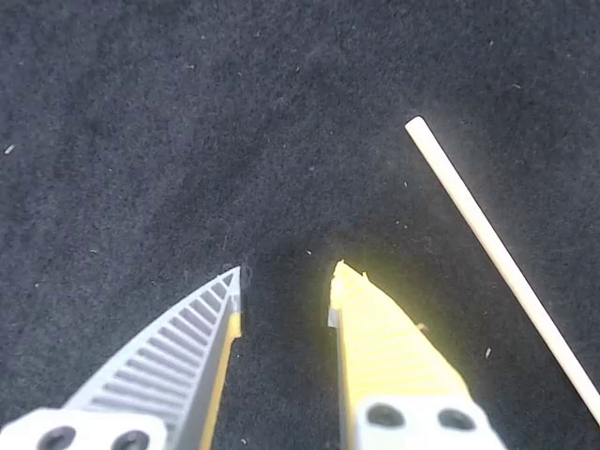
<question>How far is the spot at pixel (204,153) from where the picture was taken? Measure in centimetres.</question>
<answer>approx. 13.8 cm</answer>
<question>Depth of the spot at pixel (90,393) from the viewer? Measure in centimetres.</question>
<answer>approx. 8.0 cm</answer>
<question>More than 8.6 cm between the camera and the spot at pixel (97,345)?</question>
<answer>yes</answer>
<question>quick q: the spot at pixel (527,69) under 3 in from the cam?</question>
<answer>no</answer>
